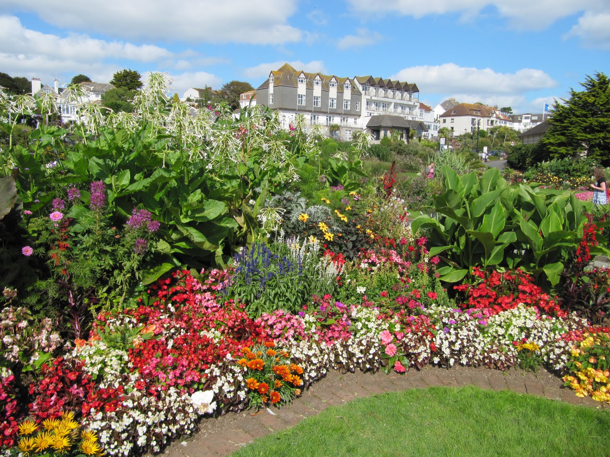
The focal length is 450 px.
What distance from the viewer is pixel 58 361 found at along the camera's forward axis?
2975 mm

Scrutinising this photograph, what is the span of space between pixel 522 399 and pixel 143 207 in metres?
3.56

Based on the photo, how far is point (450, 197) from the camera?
4938 mm

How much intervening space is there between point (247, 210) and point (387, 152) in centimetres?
1957

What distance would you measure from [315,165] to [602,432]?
5693 millimetres

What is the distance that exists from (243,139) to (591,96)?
2839 cm

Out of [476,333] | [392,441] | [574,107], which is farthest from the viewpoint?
[574,107]

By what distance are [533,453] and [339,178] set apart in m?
5.14

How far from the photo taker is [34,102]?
14.1ft

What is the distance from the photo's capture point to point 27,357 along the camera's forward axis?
9.91ft

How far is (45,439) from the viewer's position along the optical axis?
8.07 feet

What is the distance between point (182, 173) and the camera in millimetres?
4168

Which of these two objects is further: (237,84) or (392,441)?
(237,84)

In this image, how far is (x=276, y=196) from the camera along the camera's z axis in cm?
551

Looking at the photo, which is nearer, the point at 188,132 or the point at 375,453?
the point at 375,453

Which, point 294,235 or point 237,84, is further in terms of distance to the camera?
point 237,84

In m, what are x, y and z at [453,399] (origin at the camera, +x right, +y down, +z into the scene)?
(1.16, 1.34, 3.49)

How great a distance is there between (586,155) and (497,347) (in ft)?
89.8

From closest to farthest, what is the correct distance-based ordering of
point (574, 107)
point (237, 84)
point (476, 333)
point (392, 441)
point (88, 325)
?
point (392, 441) → point (88, 325) → point (476, 333) → point (574, 107) → point (237, 84)

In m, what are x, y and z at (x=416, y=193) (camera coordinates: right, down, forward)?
(3.62, -1.14, 14.40)

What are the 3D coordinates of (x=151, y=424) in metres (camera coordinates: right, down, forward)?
(-0.95, 1.21, 2.76)

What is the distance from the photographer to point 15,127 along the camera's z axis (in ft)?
14.6

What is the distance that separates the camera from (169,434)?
2.84 meters
